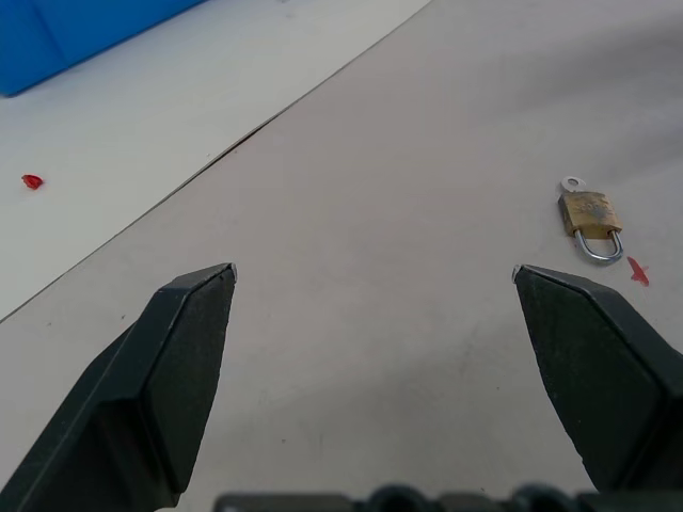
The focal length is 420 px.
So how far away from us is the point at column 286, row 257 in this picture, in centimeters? 21.0cm
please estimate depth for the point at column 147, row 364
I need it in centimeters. 6.2cm
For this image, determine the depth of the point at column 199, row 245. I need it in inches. 8.6in
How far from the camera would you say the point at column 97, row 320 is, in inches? 7.6in
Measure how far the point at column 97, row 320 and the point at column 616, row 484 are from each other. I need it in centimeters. 20.2cm
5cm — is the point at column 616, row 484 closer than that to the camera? No
